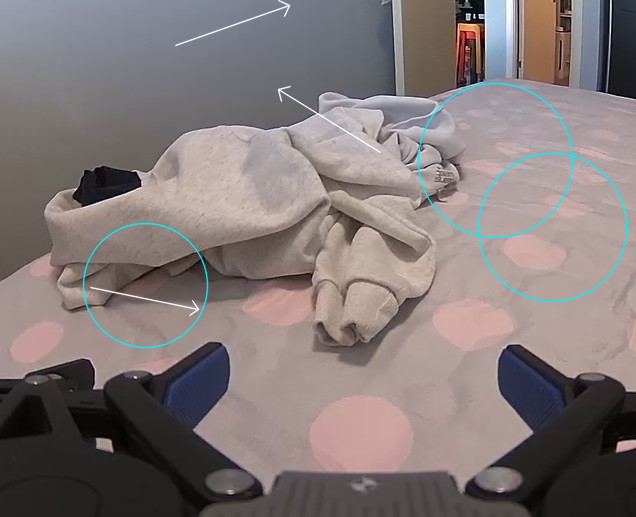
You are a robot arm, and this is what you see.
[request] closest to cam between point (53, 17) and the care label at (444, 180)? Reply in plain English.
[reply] The nearer one is the care label at (444, 180).
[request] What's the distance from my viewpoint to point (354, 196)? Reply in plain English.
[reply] I'd say 19.8 inches.
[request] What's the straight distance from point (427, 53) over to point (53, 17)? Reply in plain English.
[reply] Looks like 67.3 inches.
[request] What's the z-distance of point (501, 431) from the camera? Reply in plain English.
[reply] I'd say 11.0 inches.
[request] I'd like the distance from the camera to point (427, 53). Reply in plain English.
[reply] Roughly 81.2 inches from the viewpoint.
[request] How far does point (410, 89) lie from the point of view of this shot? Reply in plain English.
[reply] I'd estimate 78.7 inches.
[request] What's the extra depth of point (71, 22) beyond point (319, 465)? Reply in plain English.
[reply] Close to 32.7 inches.
